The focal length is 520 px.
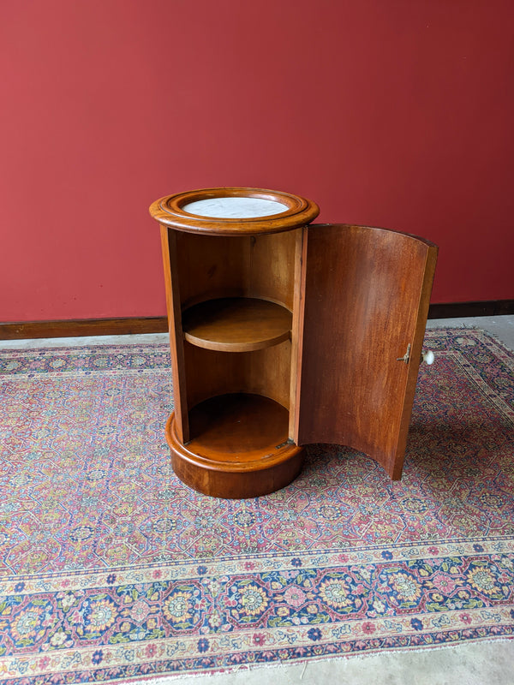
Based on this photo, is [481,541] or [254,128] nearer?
[481,541]

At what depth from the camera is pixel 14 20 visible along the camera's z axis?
8.59 ft

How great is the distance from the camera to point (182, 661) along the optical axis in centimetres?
151

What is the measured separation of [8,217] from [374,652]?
2.85m

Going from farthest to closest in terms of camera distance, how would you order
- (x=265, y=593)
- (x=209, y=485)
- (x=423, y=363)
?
1. (x=423, y=363)
2. (x=209, y=485)
3. (x=265, y=593)

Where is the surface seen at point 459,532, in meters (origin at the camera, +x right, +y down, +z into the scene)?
(0.76, 0.72, 1.95)

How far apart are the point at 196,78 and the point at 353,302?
5.79ft

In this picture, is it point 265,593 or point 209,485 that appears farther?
point 209,485

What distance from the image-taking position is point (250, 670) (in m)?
1.49

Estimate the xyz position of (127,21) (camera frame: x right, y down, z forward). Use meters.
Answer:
(-0.67, -1.66, 2.67)

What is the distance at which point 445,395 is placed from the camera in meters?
2.79

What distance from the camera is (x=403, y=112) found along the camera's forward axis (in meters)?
3.03

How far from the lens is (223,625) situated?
1601mm

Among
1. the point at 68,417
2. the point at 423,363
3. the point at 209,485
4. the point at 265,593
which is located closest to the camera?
the point at 265,593

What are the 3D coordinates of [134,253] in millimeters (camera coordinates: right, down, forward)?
(-754, -544, 3164)

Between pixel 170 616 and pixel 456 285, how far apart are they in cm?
285

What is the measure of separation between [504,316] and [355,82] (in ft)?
6.34

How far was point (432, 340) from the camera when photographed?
3.32 m

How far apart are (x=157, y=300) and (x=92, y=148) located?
97 cm

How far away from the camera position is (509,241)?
3.50 meters

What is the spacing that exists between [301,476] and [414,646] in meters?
0.79

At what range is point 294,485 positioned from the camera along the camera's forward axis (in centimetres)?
216
